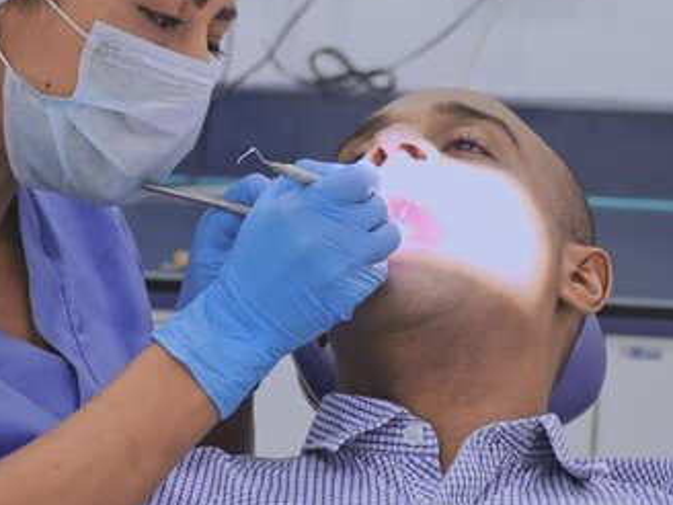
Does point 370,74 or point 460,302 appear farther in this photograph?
point 370,74

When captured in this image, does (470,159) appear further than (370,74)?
No

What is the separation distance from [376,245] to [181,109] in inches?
7.9

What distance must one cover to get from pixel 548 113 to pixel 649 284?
510mm

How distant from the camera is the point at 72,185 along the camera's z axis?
148 centimetres

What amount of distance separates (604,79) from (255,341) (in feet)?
5.01

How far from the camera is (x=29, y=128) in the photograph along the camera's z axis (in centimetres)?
142

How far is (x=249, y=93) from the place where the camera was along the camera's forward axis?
2736mm

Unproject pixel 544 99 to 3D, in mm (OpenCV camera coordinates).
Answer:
(319, -235, 2765)

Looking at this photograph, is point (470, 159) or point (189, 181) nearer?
point (470, 159)

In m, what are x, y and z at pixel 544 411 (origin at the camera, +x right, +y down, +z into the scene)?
(0.19, 0.15, 1.66)

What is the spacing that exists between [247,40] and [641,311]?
2.86ft

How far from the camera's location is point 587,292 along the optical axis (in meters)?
1.67

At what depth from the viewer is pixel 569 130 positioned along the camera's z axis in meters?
2.74

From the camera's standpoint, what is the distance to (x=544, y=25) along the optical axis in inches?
110

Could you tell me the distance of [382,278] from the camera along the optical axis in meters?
1.50

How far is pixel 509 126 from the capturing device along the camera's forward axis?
171cm

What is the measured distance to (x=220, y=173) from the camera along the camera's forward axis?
277cm

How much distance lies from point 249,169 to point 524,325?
47.5 inches

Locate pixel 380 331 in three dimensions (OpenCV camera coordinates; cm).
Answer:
(4, 7, 160)

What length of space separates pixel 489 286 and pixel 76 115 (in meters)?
0.42

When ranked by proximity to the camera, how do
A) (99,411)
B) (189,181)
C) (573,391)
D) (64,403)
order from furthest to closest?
(189,181) → (573,391) → (64,403) → (99,411)

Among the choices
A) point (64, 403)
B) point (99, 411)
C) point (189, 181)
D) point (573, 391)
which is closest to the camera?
point (99, 411)
